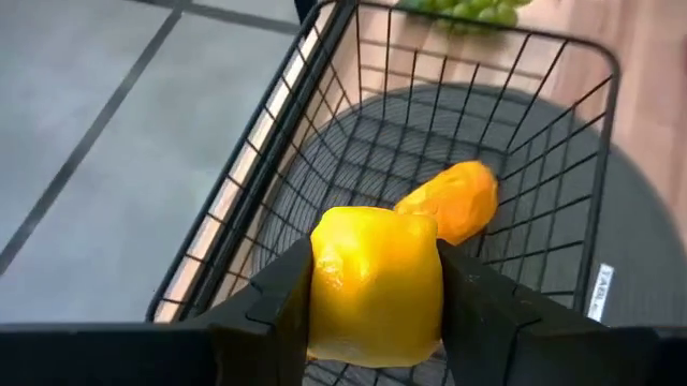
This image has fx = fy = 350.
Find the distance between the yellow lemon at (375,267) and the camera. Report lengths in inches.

3.4

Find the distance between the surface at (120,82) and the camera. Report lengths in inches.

65.2

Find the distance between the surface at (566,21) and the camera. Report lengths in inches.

15.4

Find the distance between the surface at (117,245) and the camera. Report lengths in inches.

52.9

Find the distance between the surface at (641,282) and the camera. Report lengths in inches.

11.1

